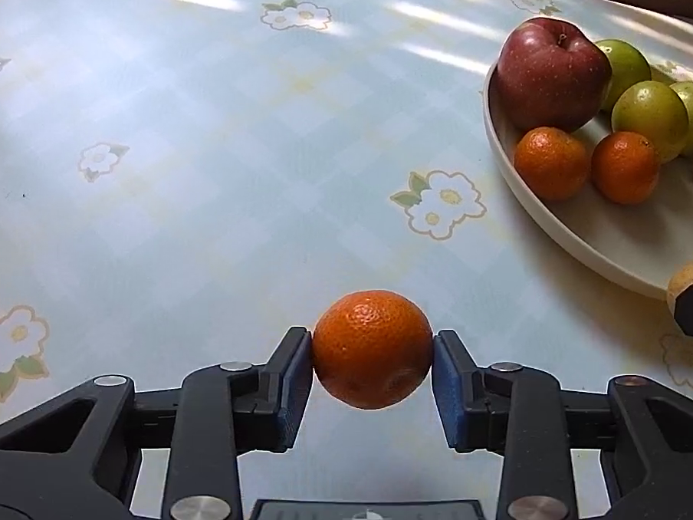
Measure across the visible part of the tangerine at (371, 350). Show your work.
Actual span ≈ 3.2 cm
Endpoints: (371, 291), (371, 409)
Apparent span = 409 − 291 = 118 px
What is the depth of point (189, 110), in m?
0.279
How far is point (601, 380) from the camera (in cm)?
22.5
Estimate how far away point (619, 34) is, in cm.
43.5
